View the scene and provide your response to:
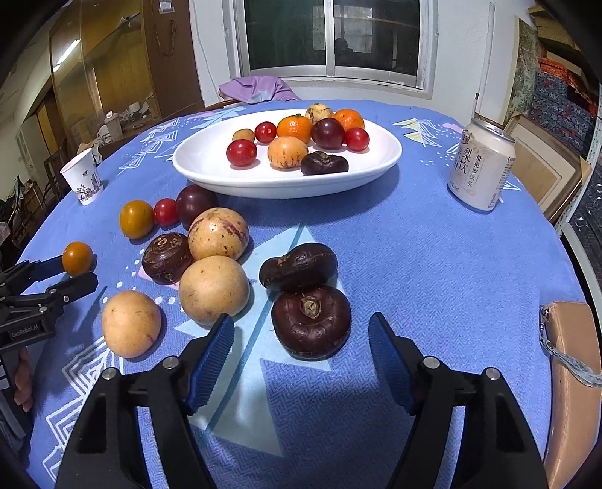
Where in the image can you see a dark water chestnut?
(311, 321)

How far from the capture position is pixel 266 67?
3.570 ft

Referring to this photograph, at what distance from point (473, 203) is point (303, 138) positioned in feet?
0.69

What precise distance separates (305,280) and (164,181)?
26.1 centimetres

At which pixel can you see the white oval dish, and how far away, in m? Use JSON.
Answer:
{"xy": [203, 165], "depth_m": 0.238}

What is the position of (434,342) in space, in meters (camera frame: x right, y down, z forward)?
(0.079, 0.052, 0.116)

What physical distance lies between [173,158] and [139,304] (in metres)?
0.16

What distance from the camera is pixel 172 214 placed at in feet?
0.61

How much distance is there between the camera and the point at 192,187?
0.18 meters

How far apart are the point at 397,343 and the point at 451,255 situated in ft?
0.38

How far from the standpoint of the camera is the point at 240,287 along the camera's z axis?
12.9 centimetres

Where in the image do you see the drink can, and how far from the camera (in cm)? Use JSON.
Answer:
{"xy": [483, 164], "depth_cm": 15.9}

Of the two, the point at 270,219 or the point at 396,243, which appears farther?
the point at 270,219

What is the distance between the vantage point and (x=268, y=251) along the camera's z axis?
17.0 centimetres

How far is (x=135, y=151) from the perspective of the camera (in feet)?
1.29

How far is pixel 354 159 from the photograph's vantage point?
0.25 metres

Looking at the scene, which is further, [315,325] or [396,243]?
[396,243]

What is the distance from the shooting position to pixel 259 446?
85mm

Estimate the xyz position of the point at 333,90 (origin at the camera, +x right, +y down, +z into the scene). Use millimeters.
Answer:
(173, -924, 1041)

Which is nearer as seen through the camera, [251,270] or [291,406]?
[291,406]
